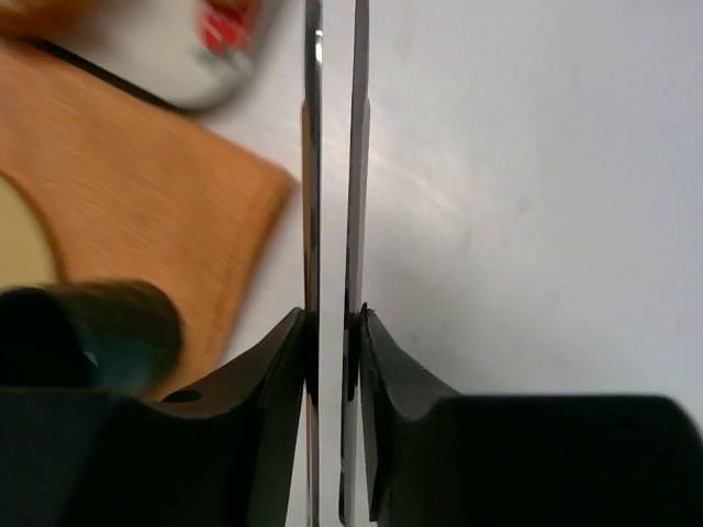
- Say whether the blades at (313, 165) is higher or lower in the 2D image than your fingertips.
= higher
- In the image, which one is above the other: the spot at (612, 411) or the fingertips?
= the fingertips
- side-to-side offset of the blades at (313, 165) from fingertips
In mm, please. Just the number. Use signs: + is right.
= -20
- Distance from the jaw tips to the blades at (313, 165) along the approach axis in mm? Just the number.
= 154
